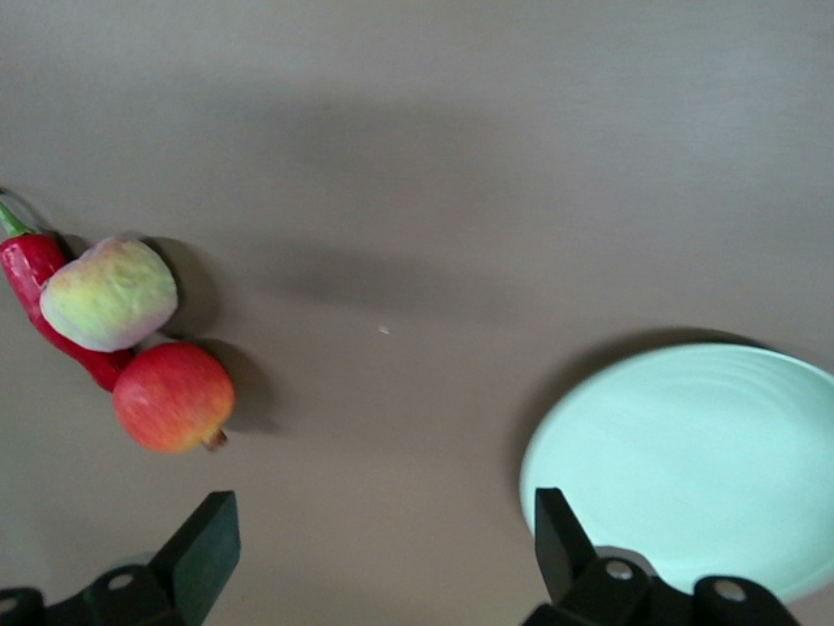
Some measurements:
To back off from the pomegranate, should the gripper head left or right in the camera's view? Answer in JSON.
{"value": "right"}

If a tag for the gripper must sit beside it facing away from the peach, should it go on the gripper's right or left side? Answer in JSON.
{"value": "right"}

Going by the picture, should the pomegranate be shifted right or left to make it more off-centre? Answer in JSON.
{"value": "left"}

